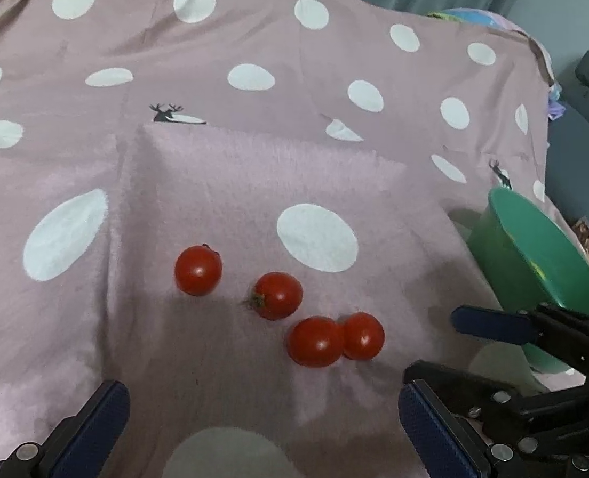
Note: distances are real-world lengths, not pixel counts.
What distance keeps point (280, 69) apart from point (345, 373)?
17.91 inches

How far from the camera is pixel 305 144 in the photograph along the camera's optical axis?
0.30 meters

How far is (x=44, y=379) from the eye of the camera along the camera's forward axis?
0.326 ft

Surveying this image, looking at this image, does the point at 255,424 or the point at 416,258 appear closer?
the point at 255,424

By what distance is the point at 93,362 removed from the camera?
0.11 metres

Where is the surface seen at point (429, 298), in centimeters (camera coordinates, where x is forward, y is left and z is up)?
(24.0, -10.7, -4.4)

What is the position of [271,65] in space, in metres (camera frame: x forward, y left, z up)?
(0.467, 0.029, 0.277)

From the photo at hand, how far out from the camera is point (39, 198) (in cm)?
18.6

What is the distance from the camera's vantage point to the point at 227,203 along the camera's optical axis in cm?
24.9

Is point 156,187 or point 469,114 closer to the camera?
point 156,187

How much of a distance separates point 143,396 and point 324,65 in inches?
21.29

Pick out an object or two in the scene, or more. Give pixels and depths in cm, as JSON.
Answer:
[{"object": "pink cloth", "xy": [1, 254], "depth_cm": 14.9}]

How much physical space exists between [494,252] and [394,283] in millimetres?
95

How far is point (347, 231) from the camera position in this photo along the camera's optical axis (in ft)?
0.90

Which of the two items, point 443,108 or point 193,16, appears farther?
point 443,108

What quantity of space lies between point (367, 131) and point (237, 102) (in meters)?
0.19

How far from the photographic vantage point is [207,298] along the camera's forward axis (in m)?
0.19

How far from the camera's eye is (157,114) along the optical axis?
12.51 inches
